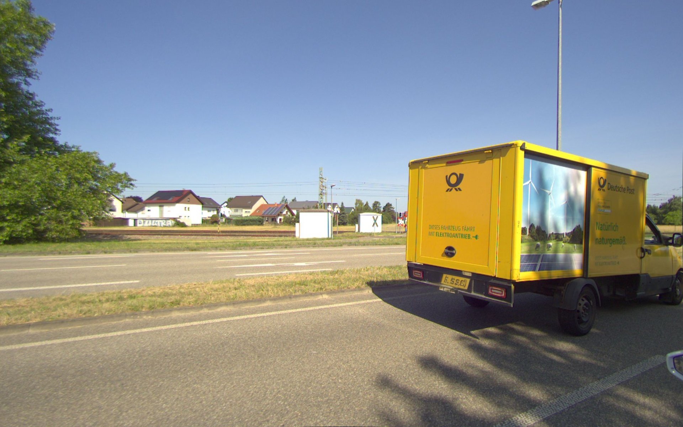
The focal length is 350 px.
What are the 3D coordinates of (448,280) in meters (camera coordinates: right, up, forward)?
(0.97, -0.58, 3.28)

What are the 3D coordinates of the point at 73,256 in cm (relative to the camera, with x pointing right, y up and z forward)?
(-1099, -158, 1422)

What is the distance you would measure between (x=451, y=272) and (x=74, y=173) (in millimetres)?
30055

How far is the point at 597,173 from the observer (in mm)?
4665

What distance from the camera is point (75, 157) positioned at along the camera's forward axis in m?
26.5

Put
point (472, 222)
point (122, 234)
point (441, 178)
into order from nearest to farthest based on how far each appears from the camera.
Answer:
1. point (441, 178)
2. point (472, 222)
3. point (122, 234)

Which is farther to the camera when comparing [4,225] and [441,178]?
[4,225]

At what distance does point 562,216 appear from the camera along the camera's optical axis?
14.2 feet

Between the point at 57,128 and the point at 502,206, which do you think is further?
the point at 57,128

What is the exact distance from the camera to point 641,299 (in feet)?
19.0

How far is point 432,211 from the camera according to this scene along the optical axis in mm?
3350

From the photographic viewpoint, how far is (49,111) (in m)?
27.7

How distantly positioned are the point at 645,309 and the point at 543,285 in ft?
10.8

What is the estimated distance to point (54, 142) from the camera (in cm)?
2610

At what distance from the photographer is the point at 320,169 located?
47066mm

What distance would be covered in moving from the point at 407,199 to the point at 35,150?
31.2m

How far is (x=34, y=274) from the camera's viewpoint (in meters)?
9.57

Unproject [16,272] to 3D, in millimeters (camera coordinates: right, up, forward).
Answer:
(-9123, -1515, 9742)

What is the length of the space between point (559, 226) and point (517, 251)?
823mm

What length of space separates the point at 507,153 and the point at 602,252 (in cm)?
240

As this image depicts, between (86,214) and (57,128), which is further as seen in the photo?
(57,128)

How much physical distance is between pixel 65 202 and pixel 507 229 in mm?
28286

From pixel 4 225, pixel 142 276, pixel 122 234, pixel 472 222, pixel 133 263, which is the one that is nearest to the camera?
pixel 472 222
